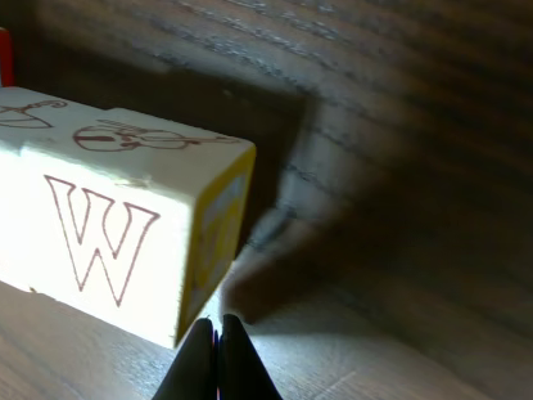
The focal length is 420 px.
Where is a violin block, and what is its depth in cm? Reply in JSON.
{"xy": [76, 197], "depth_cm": 6.4}
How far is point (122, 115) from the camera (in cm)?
8.3
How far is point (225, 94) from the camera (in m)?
0.08
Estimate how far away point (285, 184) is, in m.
0.08
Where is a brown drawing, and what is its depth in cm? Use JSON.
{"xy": [113, 136], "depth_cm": 7.2}
